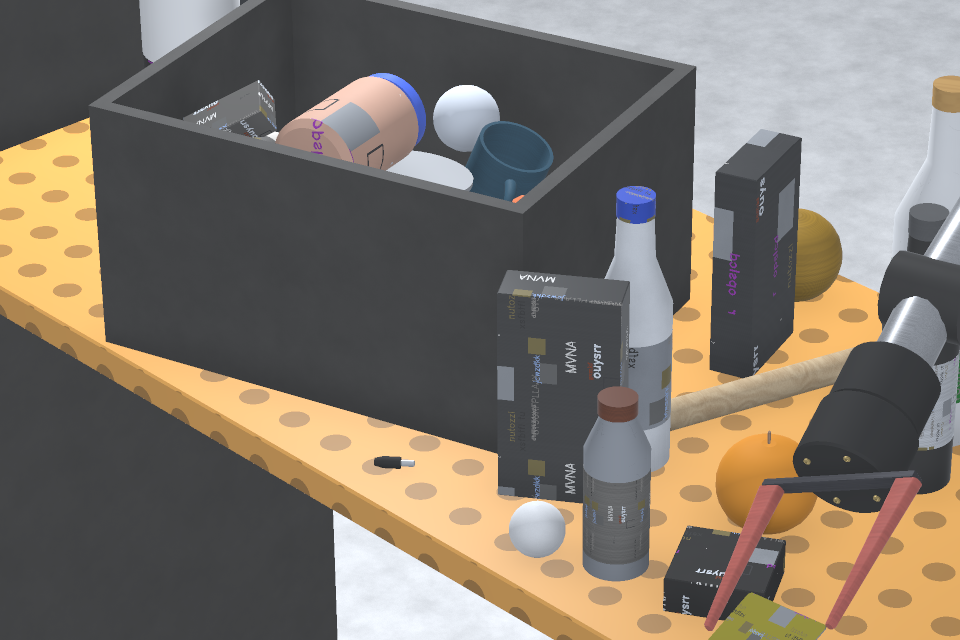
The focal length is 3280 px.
[request] Camera-to-point at column 644, row 517 range (m)?
[reply] 2.42
[request] i need the depth for the point at column 245, row 320
Answer in m.
[reply] 2.67
[request] I need the actual distance from the point at column 705, row 206 to the ball @ column 463, row 116, not the on-screen one. Answer in m.
[reply] 2.15
[request] How far is the point at column 374, row 260 located from the bottle @ column 616, row 490 (m)?
[reply] 0.30
[request] Let me know the depth of the box @ column 754, row 253. Answer in m.
[reply] 2.64
[request] Camera distance of the ball @ column 463, row 116 (m)?
[reply] 2.75
[request] Quick one: depth of the jar @ column 362, row 123 (m)?
[reply] 2.63
